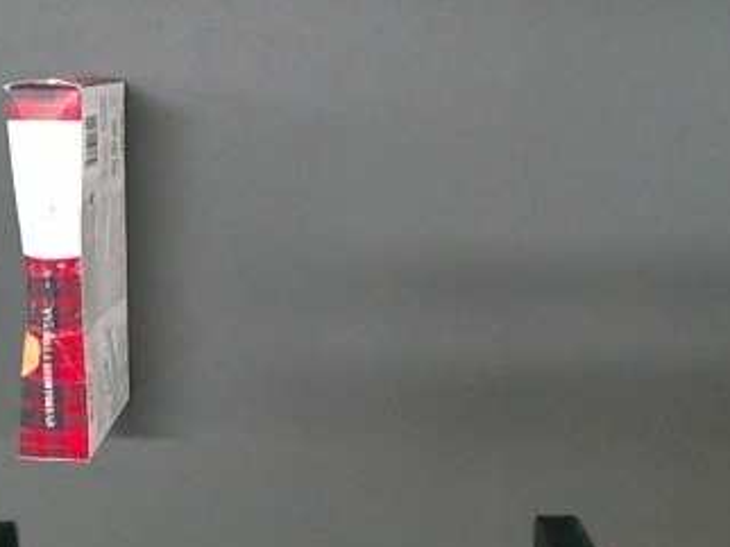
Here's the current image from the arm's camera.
- Checking: how far is the point at x=164, y=514 from my camera right now?
- 57.7 cm
- Distance from the point at x=499, y=359 to the point at x=214, y=234?
- 19.6 cm
- Determine whether the point at x=499, y=359 is positioned farther from the camera than the point at x=105, y=87. Yes or no?
- yes
- For this image, determine the depth of the point at x=214, y=234.
- 53.6 cm
- Please compare the point at x=37, y=545 and the point at x=363, y=60 and say which is nearer to the camera.
- the point at x=363, y=60
- Taking depth into account, what's the distance between the point at x=164, y=514 and the point at x=105, y=87?
- 27.9 cm
